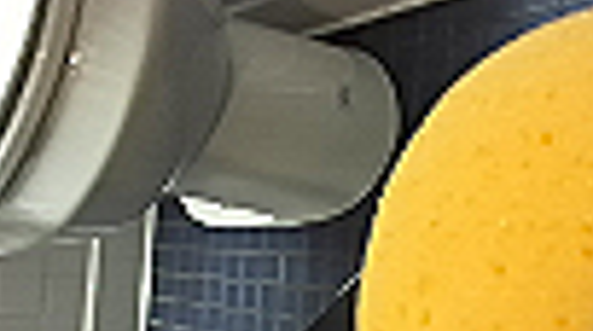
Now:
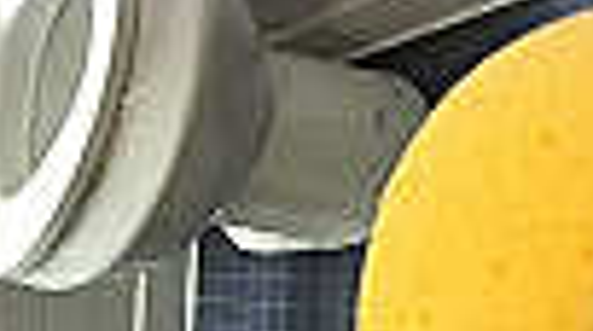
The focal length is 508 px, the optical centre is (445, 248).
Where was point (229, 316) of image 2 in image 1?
[185, 293]
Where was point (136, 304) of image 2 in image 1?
[88, 273]
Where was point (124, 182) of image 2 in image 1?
[71, 144]
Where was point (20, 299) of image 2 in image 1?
out of view
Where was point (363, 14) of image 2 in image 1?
out of view
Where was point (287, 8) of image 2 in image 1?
out of view
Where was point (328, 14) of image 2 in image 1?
out of view
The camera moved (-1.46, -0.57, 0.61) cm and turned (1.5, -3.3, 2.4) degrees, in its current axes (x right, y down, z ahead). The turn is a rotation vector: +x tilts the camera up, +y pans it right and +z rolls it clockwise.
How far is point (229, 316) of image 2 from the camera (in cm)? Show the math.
Match in image 1: (185, 293)
Lens distortion: small
Without the rotation = (185, 293) rotated by (-1.5, 3.3, -2.4) degrees = (223, 315)
Shift in x = 223 − 229 = -6 px, too small to triangulate
Depth ≈ 101.6 cm
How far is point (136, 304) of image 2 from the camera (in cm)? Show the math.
Match in image 1: (88, 273)
Lens distortion: small
Without the rotation = (88, 273) rotated by (-1.5, 3.3, -2.4) degrees = (131, 299)
Shift in x = 131 − 136 = -5 px, too small to triangulate
Depth ≈ 103.7 cm
